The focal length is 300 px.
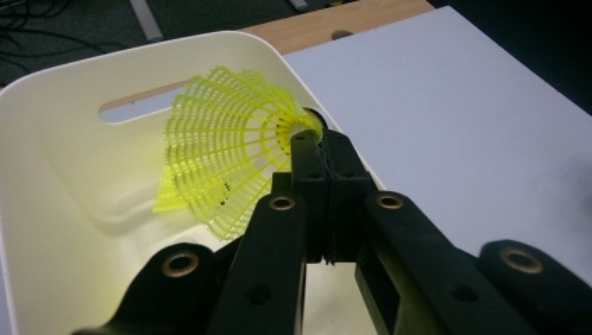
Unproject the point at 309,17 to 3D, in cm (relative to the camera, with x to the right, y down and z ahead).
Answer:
(2.4, -27.1, 54.5)

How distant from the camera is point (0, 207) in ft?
0.463

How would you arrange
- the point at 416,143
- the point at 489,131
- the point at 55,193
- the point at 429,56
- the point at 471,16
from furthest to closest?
the point at 471,16 → the point at 429,56 → the point at 489,131 → the point at 416,143 → the point at 55,193

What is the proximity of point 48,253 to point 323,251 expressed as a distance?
16.9 cm

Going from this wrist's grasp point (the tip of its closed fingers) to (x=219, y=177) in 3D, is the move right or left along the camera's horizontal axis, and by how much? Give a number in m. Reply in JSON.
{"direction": "left", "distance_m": 0.044}

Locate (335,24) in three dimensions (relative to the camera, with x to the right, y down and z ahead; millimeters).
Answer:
(71, -258, 543)

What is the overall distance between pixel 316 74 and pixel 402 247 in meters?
0.406

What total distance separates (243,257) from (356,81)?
42.3cm

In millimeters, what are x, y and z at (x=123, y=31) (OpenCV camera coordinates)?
(-790, -625, 1377)

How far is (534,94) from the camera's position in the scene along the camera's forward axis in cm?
50.3

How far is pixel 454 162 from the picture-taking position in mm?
395

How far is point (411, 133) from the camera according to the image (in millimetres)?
410

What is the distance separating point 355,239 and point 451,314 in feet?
0.139

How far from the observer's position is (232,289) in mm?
53

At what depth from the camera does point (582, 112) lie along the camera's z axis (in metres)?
0.502

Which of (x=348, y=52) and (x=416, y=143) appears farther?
(x=348, y=52)

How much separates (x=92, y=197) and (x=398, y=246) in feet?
0.934

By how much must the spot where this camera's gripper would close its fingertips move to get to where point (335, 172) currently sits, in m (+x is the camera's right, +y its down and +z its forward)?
(0.007, 0.006, -0.019)

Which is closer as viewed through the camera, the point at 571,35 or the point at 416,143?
the point at 416,143

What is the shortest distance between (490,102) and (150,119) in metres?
0.485

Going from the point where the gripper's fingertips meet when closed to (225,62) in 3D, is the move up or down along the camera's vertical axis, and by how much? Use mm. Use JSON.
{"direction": "up", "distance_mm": 81}

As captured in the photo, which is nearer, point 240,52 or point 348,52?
point 240,52

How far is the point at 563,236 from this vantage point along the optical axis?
36.4cm

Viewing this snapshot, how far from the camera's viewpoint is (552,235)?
363 mm

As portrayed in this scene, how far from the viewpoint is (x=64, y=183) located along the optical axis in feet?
0.748

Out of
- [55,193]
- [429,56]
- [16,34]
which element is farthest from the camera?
[16,34]

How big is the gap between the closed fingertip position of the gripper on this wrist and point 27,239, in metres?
0.153
